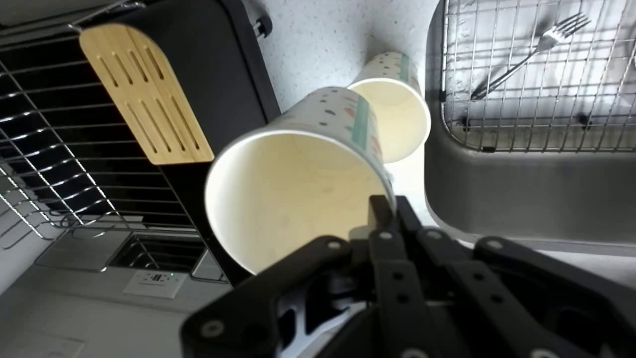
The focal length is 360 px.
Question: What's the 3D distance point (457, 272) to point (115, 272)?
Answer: approx. 34.1 in

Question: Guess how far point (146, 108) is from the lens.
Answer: approx. 10.5 in

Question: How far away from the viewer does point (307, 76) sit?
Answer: approx. 16.9 in

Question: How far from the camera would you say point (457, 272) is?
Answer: approx. 3.9 in

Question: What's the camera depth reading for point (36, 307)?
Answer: approx. 30.1 in

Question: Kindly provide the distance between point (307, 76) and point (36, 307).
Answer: approx. 30.5 in

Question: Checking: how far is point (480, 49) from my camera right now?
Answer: approx. 22.8 in

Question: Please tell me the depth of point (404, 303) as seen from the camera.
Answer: approx. 3.4 in

